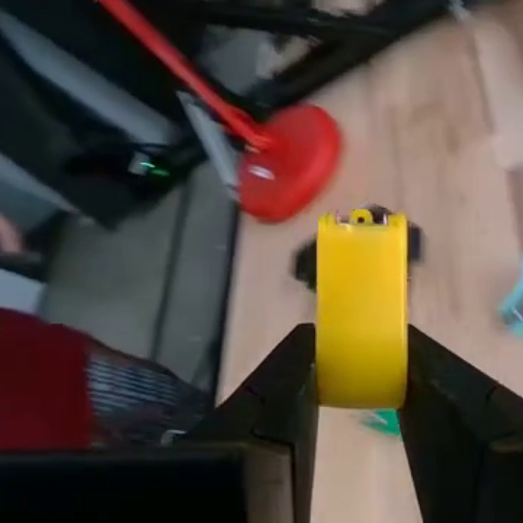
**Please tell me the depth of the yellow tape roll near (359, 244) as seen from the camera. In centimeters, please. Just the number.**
9.3

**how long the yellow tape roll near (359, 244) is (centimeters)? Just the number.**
3.9

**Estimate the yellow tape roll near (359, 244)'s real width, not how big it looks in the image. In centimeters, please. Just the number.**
1.7

